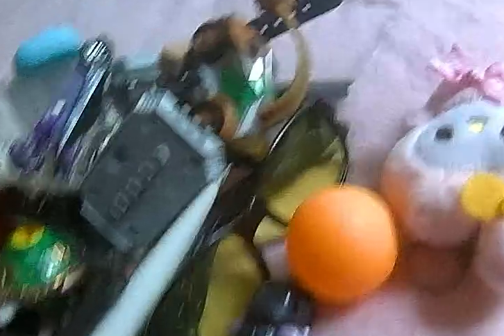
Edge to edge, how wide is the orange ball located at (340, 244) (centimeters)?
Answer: Roughly 4.1 centimeters
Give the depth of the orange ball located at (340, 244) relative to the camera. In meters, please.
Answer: Roughly 0.176 meters
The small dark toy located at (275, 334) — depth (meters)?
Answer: Roughly 0.177 meters
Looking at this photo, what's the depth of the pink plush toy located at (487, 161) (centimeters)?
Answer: Roughly 16.2 centimeters
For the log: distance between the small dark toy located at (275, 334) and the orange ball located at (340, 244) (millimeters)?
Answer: Roughly 38 millimeters
